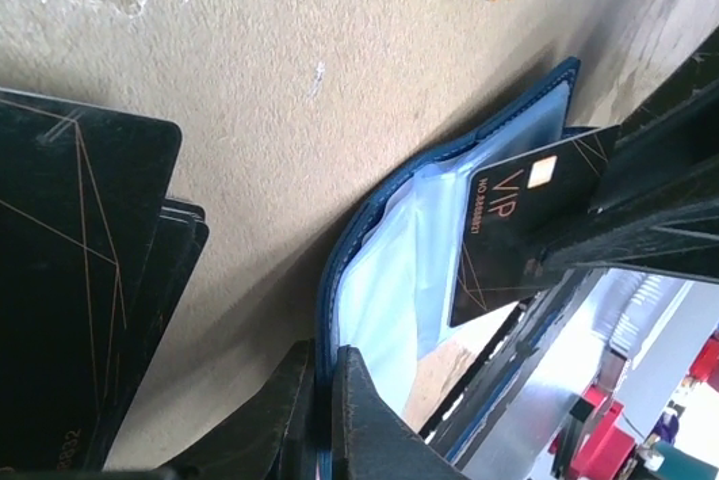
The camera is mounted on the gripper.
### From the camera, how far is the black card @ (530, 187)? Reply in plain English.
The black card @ (530, 187) has a depth from the camera of 18.8 cm.

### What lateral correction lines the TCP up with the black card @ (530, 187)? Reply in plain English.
Laterally, the black card @ (530, 187) lies away from the gripper tips by 6.4 cm right.

